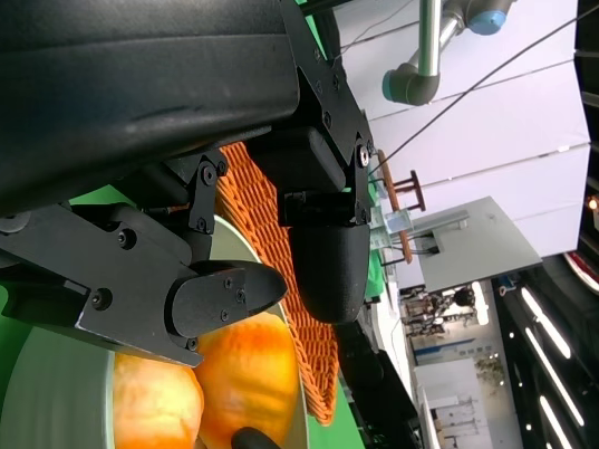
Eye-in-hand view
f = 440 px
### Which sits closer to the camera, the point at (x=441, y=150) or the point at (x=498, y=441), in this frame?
point at (x=441, y=150)

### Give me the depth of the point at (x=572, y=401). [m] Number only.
5.10

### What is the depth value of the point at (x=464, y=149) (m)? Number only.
1.98

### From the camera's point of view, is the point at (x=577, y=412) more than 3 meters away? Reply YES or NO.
YES.

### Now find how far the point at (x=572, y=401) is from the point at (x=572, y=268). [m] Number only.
1.65

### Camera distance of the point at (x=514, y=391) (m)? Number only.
5.19

